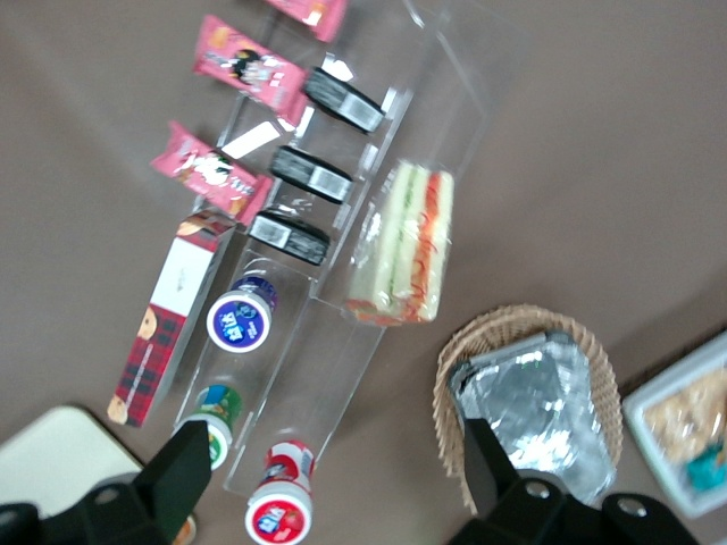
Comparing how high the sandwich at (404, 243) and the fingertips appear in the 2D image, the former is higher.
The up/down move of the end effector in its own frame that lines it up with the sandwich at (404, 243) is 5.2cm up.
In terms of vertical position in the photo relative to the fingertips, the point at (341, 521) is further down.
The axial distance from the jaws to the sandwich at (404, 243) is 18.8cm.
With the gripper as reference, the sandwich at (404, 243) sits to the right.
